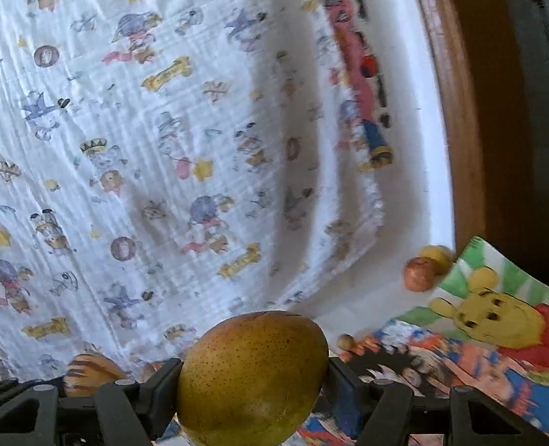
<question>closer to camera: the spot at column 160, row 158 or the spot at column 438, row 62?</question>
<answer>the spot at column 160, row 158</answer>
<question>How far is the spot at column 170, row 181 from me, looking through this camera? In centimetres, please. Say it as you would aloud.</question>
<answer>forty-nine centimetres</answer>
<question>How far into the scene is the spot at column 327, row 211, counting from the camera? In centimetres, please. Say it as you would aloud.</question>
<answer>sixty-one centimetres</answer>
